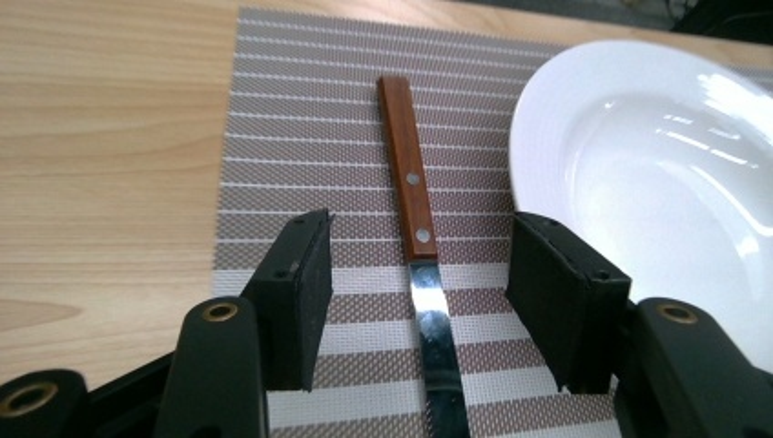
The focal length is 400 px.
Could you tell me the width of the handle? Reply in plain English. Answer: Just about 14 millimetres.
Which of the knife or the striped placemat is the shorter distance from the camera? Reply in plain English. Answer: the knife
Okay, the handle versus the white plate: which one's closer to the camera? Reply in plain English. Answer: The handle sits closer.
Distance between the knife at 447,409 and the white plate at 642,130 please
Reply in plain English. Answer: Best guess: 186 millimetres.
